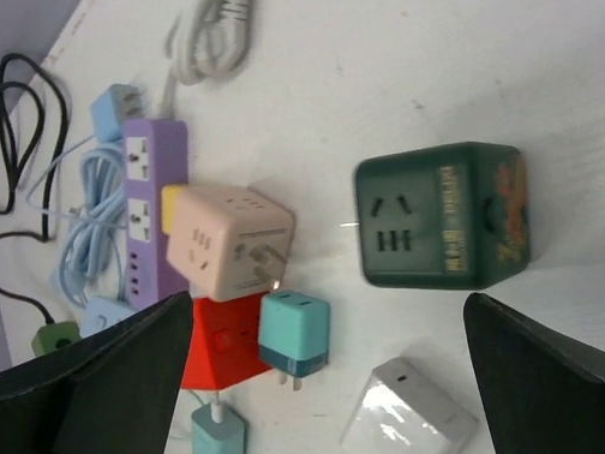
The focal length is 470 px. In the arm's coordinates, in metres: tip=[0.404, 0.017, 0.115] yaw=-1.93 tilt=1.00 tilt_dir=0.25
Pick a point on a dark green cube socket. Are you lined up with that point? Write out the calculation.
Dark green cube socket: at (443, 216)
Going straight down, the gripper lands at: (417, 281)
Error right in the image ≈ 0.012 m
Error up in the image ≈ 0.026 m
Image right, in the arm's axes = (cos(yaw), sin(yaw)) = (cos(-1.93), sin(-1.93)) = (-0.352, -0.936)
Image up, in the arm's axes = (-sin(yaw), cos(yaw)) = (0.936, -0.352)
Move = error right * image right + error up * image up = 0.012 * (-0.352, -0.936) + 0.026 * (0.936, -0.352) = (0.020, -0.020) m
New position = tip + move = (0.404, 0.017) + (0.020, -0.020) = (0.424, -0.003) m
Distance to move = sqrt(0.020^2 + (-0.020)^2) = 0.028 m
Lined up (within 0.02 m)? 0.028 >= 0.02, so no
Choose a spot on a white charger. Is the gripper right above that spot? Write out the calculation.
White charger: at (407, 430)
Going straight down, the gripper lands at: (417, 281)
Error right in the image ≈ -0.023 m
Error up in the image ≈ -0.083 m
Image right, in the arm's axes = (cos(yaw), sin(yaw)) = (cos(-1.93), sin(-1.93)) = (-0.352, -0.936)
Image up, in the arm's axes = (-sin(yaw), cos(yaw)) = (0.936, -0.352)
Move = error right * image right + error up * image up = -0.023 * (-0.352, -0.936) + (-0.083) * (0.936, -0.352) = (-0.070, 0.051) m
New position = tip + move = (0.404, 0.017) + (-0.070, 0.051) = (0.334, 0.068) m
Distance to move = sqrt((-0.070)^2 + 0.051^2) = 0.087 m
Lined up (within 0.02 m)? 0.087 >= 0.02, so no
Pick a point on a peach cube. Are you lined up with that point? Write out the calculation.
Peach cube: at (229, 242)
Going straight down, the gripper lands at: (417, 281)
Error right in the image ≈ -0.125 m
Error up in the image ≈ 0.008 m
Image right, in the arm's axes = (cos(yaw), sin(yaw)) = (cos(-1.93), sin(-1.93)) = (-0.352, -0.936)
Image up, in the arm's axes = (-sin(yaw), cos(yaw)) = (0.936, -0.352)
Move = error right * image right + error up * image up = -0.125 * (-0.352, -0.936) + 0.008 * (0.936, -0.352) = (0.051, 0.114) m
New position = tip + move = (0.404, 0.017) + (0.051, 0.114) = (0.455, 0.131) m
Distance to move = sqrt(0.051^2 + 0.114^2) = 0.125 m
Lined up (within 0.02 m)? 0.125 >= 0.02, so no
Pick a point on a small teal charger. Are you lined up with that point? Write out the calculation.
Small teal charger: at (216, 441)
Going straight down, the gripper lands at: (417, 281)
Error right in the image ≈ -0.184 m
Error up in the image ≈ -0.146 m
Image right, in the arm's axes = (cos(yaw), sin(yaw)) = (cos(-1.93), sin(-1.93)) = (-0.352, -0.936)
Image up, in the arm's axes = (-sin(yaw), cos(yaw)) = (0.936, -0.352)
Move = error right * image right + error up * image up = -0.184 * (-0.352, -0.936) + (-0.146) * (0.936, -0.352) = (-0.072, 0.224) m
New position = tip + move = (0.404, 0.017) + (-0.072, 0.224) = (0.332, 0.241) m
Distance to move = sqrt((-0.072)^2 + 0.224^2) = 0.235 m
Lined up (within 0.02 m)? 0.235 >= 0.02, so no
